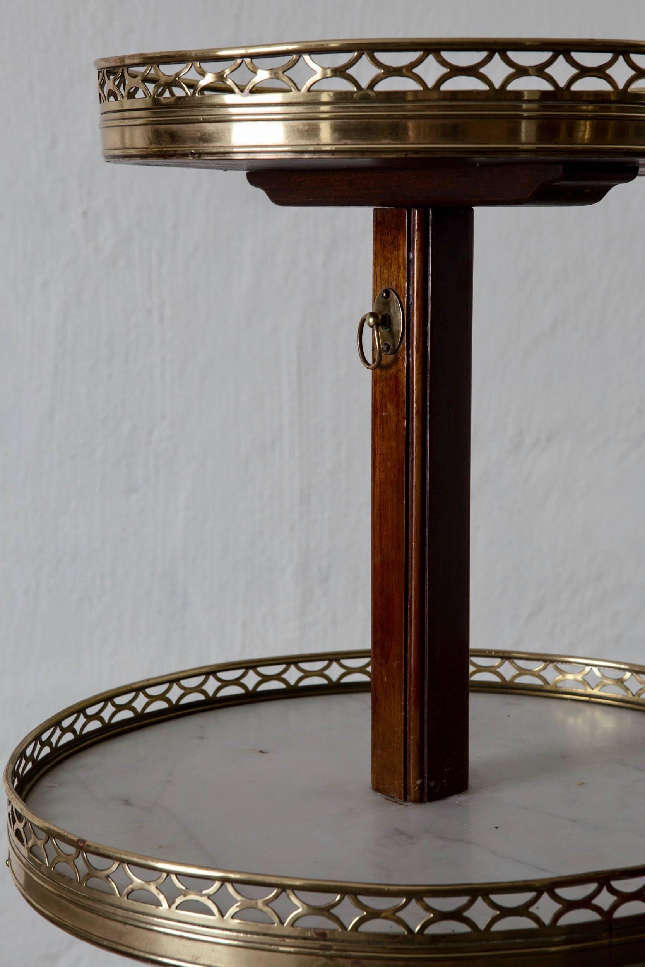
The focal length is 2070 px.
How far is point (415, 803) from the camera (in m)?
1.093
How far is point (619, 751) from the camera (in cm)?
115.6
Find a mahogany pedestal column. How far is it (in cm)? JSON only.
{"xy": [426, 439], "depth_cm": 107.5}
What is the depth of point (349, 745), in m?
1.180
